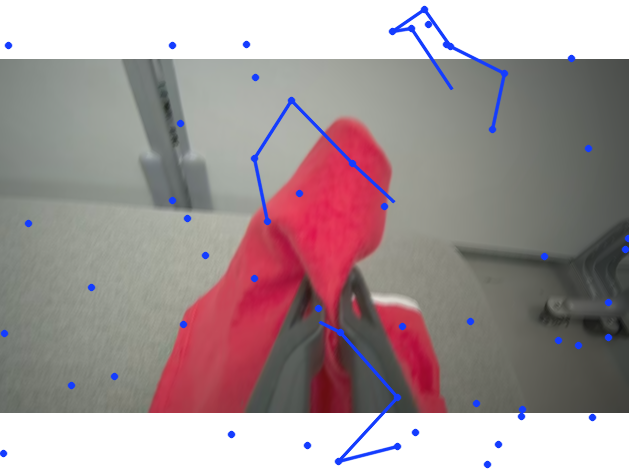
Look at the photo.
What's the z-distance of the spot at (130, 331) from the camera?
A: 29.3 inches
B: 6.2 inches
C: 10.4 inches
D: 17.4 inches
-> C
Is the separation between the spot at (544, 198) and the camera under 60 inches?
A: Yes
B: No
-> A
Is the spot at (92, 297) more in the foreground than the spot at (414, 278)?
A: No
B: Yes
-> B
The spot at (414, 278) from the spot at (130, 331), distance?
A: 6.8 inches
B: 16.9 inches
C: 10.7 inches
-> C
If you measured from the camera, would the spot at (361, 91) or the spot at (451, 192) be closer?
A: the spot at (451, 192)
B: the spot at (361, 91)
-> B
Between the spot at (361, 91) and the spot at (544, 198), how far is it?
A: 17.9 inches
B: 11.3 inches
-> A
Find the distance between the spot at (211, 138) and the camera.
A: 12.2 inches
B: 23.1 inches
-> B
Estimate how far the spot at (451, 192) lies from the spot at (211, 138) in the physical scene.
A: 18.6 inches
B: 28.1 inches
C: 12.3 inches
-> A
